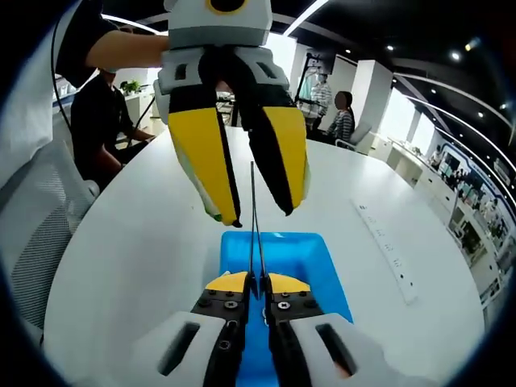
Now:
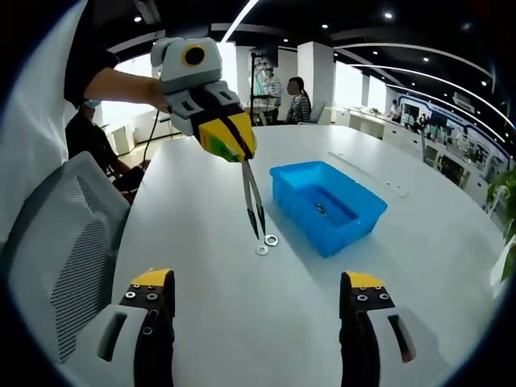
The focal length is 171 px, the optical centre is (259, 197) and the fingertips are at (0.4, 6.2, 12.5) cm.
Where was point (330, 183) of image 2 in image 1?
[314, 263]
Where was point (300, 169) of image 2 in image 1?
[281, 242]
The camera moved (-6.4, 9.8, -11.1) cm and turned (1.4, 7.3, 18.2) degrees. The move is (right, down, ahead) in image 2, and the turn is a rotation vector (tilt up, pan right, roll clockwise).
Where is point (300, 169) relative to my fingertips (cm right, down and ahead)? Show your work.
In image 1: (281, 242)
Lens distortion: small
Without the rotation = (281, 242) rotated by (-1.4, -7.3, -18.2) degrees = (273, 240)
Disparity in y = 240 - 169 = 71 px
Pixels from centre = 240 - 197 = 43 px
Depth = (focal length · move down - pixels from centre · move ahead) / disparity = (171 · 9.8 - 43 · (-11.1)) / 71 = (1675.8 - (-477.3)) / 71 = 2153.1 / 71 = 30.3 cm
Right of the camera ≈ 7.6 cm
Down from the camera ≈ -5.0 cm
From the fingertips = (right, down, depth) - fingertips = (7.6, -5.0, 30.3) - (0.4, 6.2, 12.5) = (7.2, -11.2, 17.8) cm
Would the fingertips close on that exact spot? no
